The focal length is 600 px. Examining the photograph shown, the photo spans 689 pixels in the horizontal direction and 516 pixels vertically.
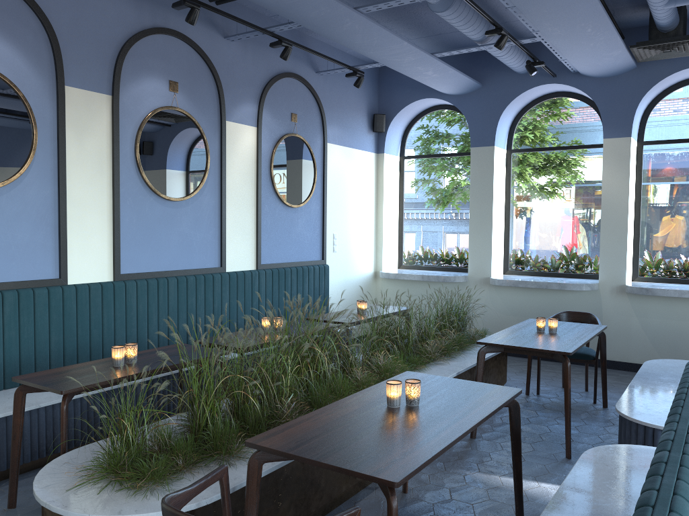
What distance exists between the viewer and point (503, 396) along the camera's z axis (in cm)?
309

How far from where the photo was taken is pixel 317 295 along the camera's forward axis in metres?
7.32

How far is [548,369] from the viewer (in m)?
6.92

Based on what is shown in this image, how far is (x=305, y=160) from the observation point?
23.3 ft

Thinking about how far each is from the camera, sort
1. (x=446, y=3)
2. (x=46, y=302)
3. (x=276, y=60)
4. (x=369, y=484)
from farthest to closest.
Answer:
(x=276, y=60)
(x=446, y=3)
(x=46, y=302)
(x=369, y=484)

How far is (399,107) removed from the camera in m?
8.35

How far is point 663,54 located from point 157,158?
5.13 meters

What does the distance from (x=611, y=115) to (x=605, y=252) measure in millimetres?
1590

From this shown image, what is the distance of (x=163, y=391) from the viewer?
4758 millimetres

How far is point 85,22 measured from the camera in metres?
4.68

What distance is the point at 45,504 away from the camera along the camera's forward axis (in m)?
2.46

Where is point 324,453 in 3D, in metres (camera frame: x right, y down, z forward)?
(-0.08, 0.75, 2.28)

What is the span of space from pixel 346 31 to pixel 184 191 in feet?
6.83

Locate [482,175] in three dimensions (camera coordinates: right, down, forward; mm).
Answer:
(1783, -1077, 7732)

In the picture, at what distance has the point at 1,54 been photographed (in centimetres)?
415

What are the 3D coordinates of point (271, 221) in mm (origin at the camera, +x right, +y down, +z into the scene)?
(-814, -409, 6657)

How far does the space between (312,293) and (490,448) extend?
332 cm

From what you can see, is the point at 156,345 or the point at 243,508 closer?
the point at 243,508

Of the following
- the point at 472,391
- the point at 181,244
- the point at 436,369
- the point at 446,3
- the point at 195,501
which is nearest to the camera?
the point at 195,501

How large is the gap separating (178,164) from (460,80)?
3655 mm

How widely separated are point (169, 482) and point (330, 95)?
19.1 ft

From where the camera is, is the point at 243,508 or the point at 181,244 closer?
the point at 243,508

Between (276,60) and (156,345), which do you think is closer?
(156,345)
